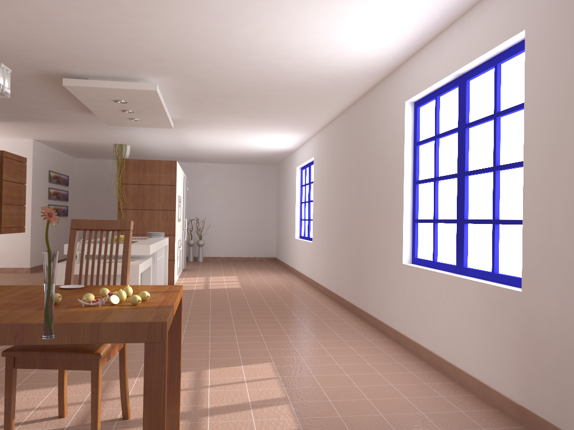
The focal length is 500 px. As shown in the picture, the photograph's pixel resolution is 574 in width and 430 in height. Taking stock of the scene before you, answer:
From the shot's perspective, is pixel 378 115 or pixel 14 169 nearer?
pixel 378 115

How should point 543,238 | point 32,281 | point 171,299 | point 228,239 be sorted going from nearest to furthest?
point 171,299 → point 543,238 → point 32,281 → point 228,239

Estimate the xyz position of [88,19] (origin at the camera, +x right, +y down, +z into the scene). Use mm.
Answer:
(-1436, -1411, 3591)

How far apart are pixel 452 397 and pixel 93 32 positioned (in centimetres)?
365

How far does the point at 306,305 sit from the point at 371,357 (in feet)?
7.71

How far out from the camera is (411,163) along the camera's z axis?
4400 millimetres

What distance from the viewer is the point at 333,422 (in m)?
2.65

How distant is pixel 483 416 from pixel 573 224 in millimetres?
1194

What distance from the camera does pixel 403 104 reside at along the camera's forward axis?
14.6 feet

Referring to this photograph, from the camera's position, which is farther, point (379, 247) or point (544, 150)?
point (379, 247)

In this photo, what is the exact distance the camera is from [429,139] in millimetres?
4099

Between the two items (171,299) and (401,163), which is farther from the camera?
(401,163)

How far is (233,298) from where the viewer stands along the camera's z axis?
6.76 meters

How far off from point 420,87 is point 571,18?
1733 mm

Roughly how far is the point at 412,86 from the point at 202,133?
4761 millimetres

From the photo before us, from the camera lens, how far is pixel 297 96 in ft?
18.6

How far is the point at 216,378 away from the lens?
335 cm

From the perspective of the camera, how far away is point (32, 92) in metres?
5.75

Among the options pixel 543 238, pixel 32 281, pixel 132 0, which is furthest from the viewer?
pixel 32 281

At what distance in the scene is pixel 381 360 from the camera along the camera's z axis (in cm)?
386

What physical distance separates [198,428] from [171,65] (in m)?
3.31

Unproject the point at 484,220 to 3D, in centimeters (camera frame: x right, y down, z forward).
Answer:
(129, 3, 325)

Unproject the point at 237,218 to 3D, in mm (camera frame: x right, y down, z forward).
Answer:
(-1266, 94, 12828)
